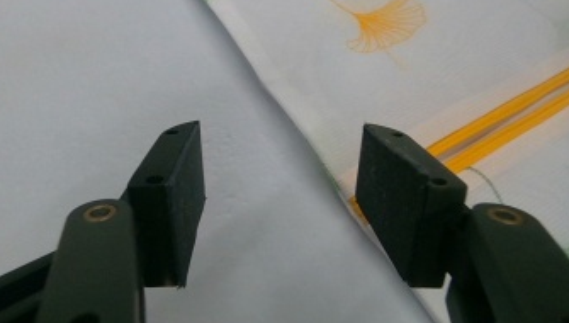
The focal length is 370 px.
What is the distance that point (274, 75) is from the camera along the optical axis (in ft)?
0.554

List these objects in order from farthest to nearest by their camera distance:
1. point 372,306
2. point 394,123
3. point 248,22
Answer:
point 248,22
point 394,123
point 372,306

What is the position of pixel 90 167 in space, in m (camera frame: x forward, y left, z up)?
(0.142, 0.077, -0.002)

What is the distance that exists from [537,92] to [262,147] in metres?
0.129

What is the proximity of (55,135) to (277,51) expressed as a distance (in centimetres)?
10.5

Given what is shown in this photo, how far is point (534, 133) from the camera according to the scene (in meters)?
0.165

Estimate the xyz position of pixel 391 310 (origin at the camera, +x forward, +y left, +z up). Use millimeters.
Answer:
(129, -36, -51)

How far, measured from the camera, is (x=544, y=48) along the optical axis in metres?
0.189

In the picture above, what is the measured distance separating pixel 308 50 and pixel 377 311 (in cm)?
11.8

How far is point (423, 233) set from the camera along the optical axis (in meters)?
0.084

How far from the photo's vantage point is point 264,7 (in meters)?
0.191

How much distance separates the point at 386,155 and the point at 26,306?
85 mm

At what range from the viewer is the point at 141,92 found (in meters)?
0.161

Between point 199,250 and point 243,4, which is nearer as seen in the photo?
point 199,250

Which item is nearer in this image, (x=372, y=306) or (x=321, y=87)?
(x=372, y=306)

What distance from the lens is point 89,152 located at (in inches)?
5.69

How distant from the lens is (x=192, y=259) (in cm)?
12.9

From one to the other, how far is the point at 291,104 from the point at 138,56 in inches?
3.02

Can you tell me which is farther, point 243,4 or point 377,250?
point 243,4

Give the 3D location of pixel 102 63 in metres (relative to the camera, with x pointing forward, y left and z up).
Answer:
(0.167, 0.085, 0.046)

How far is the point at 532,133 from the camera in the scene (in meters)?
0.165

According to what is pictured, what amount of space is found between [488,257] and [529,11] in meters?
0.188

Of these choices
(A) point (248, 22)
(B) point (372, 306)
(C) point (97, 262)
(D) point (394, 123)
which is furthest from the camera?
(A) point (248, 22)
